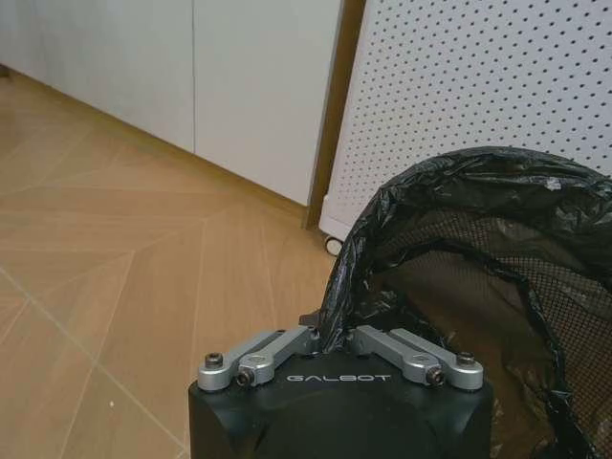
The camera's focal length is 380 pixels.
Operator: What's the straight distance from the point at (232, 306) over to the point at (322, 104)?
1: 0.263 m
2: 0.443 m
Robot: 2
Operator: Is the point at (322, 104) further away from the camera than the point at (576, 134)?
1: Yes
2: No
Robot: 1
Operator: Range to the point at (75, 326)?
1: 0.611 m
2: 0.329 m
Robot: 1
Operator: What distance is the point at (334, 40) from the camera at?
1: 0.709 m
2: 1.093 m
Robot: 1
Operator: between the point at (232, 306) and the point at (202, 257) which is further from camera
1: the point at (202, 257)
2: the point at (232, 306)
Robot: 1
